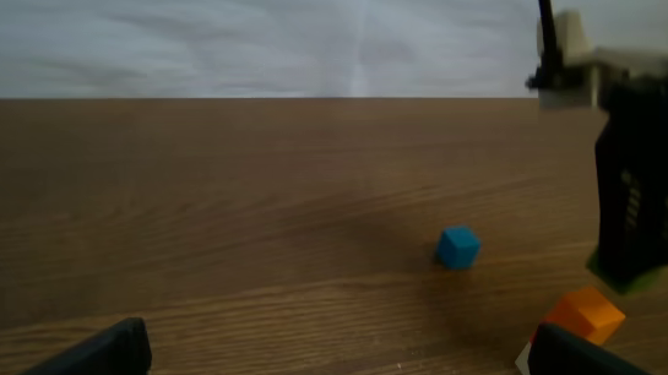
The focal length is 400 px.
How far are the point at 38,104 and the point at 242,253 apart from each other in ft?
1.296

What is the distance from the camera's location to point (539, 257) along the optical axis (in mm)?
389

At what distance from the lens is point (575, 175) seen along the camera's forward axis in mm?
540

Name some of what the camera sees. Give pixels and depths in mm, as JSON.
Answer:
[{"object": "blue cube", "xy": [456, 246], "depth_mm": 352}]

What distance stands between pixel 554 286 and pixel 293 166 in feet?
0.981

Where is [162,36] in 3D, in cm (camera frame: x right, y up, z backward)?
(-23.1, 20.4, -53.8)

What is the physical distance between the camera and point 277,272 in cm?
33.4

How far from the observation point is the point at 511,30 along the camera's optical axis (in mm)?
683

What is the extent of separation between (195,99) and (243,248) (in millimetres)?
328

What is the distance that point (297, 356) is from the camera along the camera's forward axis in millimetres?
273

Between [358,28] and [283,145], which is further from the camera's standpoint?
[358,28]

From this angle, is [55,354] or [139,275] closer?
[55,354]

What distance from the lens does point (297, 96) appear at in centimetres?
64.4

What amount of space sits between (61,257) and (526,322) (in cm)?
38.2

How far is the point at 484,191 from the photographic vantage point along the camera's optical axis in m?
0.478

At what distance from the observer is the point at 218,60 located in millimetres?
578

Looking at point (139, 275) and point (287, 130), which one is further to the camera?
point (287, 130)

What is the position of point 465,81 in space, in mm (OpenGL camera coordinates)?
(236, 190, -718)
